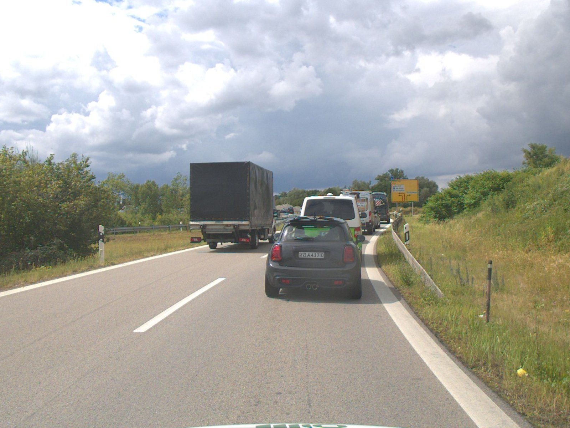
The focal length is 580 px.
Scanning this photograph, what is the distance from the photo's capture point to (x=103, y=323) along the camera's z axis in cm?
791

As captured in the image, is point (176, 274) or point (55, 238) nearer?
point (176, 274)

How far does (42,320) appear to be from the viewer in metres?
8.14

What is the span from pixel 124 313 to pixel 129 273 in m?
6.02

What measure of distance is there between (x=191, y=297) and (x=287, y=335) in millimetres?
3700

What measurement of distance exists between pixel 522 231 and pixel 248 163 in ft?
37.4

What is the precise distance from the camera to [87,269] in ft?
49.8

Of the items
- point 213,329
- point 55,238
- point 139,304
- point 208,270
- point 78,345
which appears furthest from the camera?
point 55,238

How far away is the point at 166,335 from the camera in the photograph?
23.4 feet

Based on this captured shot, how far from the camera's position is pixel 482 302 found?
9.52 meters

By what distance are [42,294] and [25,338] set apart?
13.0ft

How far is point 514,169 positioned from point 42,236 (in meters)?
48.5

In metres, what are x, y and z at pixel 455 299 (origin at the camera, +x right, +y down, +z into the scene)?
(2.68, 1.28, 9.15)

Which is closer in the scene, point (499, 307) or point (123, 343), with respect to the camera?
point (123, 343)

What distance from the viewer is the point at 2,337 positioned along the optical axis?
22.9 ft

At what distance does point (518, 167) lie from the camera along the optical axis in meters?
58.0

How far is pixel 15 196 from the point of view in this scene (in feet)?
72.4

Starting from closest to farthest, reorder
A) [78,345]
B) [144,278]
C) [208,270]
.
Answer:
[78,345], [144,278], [208,270]

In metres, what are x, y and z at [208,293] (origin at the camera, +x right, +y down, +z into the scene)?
(-1.45, 1.43, 10.83)

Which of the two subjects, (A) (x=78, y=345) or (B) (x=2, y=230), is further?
(B) (x=2, y=230)

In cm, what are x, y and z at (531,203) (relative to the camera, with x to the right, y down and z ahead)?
(1138, -48, 2688)

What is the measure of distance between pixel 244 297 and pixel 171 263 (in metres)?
7.37

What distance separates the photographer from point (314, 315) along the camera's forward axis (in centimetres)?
860
